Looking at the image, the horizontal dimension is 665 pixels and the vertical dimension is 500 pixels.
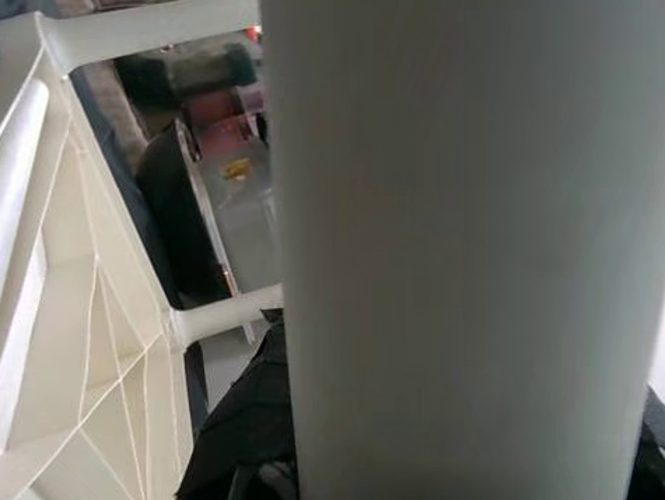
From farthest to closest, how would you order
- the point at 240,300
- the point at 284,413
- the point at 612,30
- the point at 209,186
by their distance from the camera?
1. the point at 209,186
2. the point at 240,300
3. the point at 284,413
4. the point at 612,30

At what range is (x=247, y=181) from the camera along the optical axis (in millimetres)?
970

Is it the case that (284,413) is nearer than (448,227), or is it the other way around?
(448,227)

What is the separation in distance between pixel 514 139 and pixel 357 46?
15 mm

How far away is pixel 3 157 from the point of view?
0.990 ft

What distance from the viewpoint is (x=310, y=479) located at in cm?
6.0

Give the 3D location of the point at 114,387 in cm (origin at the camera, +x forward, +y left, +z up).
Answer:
(40.4, 14.8, -9.4)

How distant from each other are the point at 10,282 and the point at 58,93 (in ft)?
0.92

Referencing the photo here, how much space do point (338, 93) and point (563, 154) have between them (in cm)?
2.0

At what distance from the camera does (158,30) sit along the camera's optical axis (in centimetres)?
49.3

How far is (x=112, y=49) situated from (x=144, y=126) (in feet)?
1.96

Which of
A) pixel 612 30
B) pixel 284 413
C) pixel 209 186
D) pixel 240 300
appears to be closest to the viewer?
pixel 612 30

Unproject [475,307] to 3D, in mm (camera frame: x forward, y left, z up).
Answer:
(51, -13, -5)

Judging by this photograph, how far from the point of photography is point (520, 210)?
0.158 ft

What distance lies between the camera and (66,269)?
42.5cm

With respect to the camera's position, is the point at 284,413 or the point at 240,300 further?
the point at 240,300

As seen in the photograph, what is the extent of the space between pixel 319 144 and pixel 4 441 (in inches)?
11.29

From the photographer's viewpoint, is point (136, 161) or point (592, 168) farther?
point (136, 161)

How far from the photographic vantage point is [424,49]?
4.6 centimetres

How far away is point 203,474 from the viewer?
65mm

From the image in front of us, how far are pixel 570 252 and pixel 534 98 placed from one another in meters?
0.01

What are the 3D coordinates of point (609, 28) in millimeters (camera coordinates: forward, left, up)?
(44, -22, 17)

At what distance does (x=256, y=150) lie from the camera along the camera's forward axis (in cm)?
100.1
